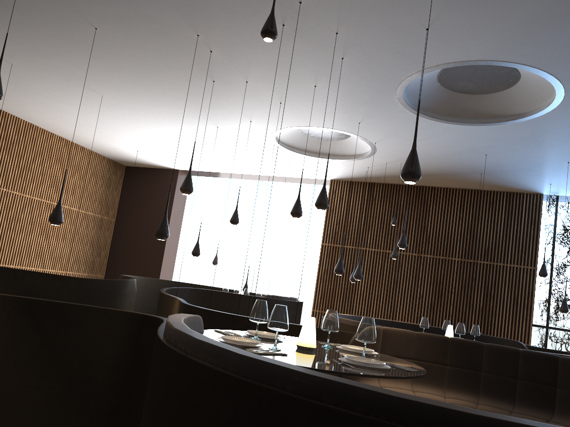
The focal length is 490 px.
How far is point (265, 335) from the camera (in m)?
3.930
